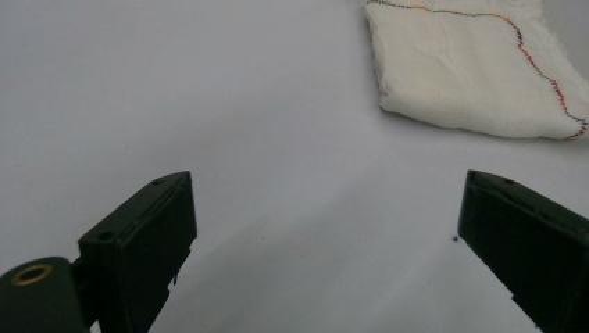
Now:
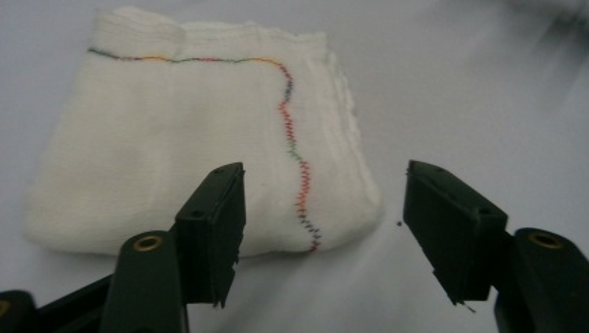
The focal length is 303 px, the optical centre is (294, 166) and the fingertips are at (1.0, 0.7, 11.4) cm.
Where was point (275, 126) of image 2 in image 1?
[522, 58]
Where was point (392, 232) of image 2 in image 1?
out of view
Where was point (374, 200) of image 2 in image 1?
out of view
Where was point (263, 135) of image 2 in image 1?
[514, 62]
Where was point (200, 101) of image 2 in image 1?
[463, 37]
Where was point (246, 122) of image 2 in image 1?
[500, 53]
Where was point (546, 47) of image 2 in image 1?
out of view
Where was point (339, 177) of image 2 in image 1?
[582, 92]
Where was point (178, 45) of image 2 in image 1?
[427, 1]
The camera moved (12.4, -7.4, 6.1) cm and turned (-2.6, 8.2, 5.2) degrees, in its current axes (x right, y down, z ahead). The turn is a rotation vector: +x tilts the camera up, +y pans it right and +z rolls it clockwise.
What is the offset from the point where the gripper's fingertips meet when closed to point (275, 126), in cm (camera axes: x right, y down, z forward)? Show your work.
In image 1: (522, 58)
Lens distortion: small
Corrected for the turn = (522, 58) rotated by (2.6, -8.2, -5.2) degrees = (453, 35)
Disparity in x = 453 - 275 = 178 px
Pixels from centre = 453 - 294 = 159 px
Depth = (focal length · move right - pixels from centre · move ahead) / disparity = (303 · 12.4 - 159 · 6.1) / 178 = (3757.2 - 969.9) / 178 = 2787.3 / 178 = 15.7 cm
Right of the camera = (x - centre x) · depth / focal length = (275 - 294) · 15.7 / 303 = -1.0 cm
Down from the camera = (y - centre y) · depth / focal length = (126 - 166) · 15.7 / 303 = -2.1 cm
From the fingertips = (right, down, depth) - fingertips = (-1.0, -2.1, 15.7) - (1.0, 0.7, 11.4) = (-2.0, -2.8, 4.3) cm
Would the fingertips close on that exact spot? no
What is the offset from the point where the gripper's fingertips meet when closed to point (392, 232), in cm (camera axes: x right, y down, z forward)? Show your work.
In image 1: out of view, so can't triangulate
Estimated depth ≈ 14.6 cm
Right of the camera = (x - centre x) · depth / focal length = (392 - 294) · 14.6 / 303 = 4.7 cm
Down from the camera = (y - centre y) · depth / focal length = (232 - 166) · 14.6 / 303 = 3.2 cm
From the fingertips = (right, down, depth) - fingertips = (4.7, 3.2, 14.6) - (1.0, 0.7, 11.4) = (3.7, 2.5, 3.2) cm
Would the fingertips close on that exact spot? no
